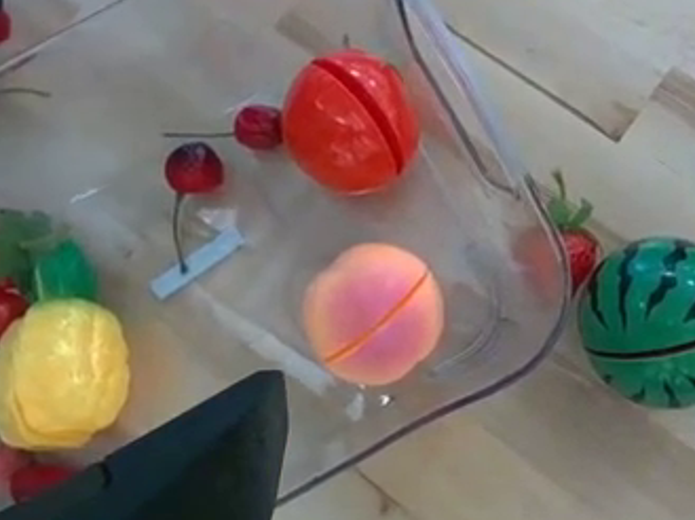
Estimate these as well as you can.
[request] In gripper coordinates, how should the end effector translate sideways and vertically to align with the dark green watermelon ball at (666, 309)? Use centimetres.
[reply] To line the gripper up with the dark green watermelon ball at (666, 309) in its own frame, it should move 6.2 cm right and 3.4 cm down.
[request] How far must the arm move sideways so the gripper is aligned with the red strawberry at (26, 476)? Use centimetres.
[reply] 17.9 cm left to line up with the red strawberry at (26, 476).
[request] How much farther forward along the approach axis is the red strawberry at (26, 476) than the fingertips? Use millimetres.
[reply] Approximately 132 mm.
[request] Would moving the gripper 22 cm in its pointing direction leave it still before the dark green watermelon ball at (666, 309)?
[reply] Nope
